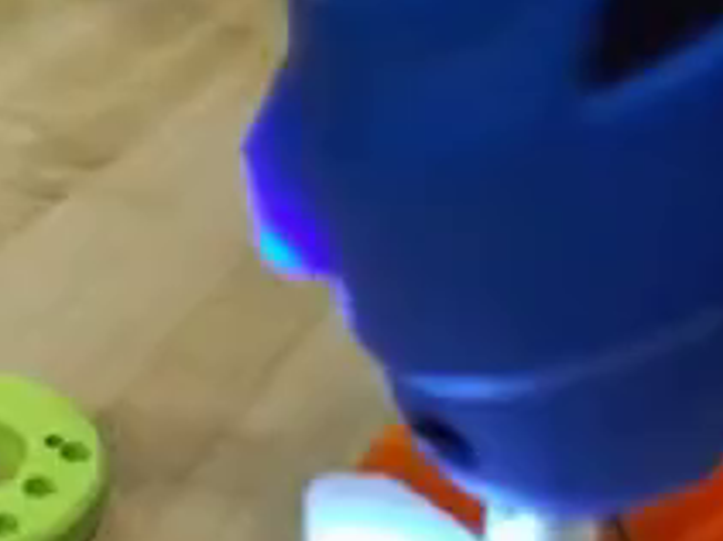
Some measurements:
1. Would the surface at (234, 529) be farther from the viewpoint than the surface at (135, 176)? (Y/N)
N
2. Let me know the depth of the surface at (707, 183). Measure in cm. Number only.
10.5
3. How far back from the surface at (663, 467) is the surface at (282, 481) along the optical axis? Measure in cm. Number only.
28.4
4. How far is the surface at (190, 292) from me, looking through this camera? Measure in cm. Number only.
50.1
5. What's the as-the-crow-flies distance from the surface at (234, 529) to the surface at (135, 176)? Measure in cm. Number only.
23.1
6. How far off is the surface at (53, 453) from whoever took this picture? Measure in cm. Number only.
37.9
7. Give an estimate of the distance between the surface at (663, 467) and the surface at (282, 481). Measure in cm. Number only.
29.4
